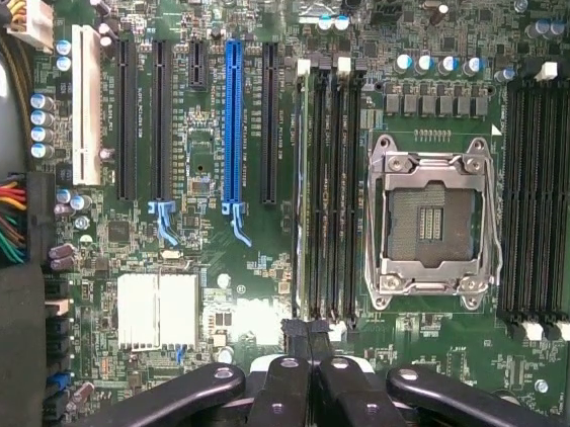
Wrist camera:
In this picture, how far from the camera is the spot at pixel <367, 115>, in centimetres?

23.1 centimetres

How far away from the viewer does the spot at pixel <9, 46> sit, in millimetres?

211 millimetres

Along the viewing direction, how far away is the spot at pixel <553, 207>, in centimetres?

23.5 centimetres

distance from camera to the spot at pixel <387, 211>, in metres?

0.231 metres

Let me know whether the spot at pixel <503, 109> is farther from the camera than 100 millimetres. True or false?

True

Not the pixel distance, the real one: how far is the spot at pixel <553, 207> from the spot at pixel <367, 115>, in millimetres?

125 millimetres

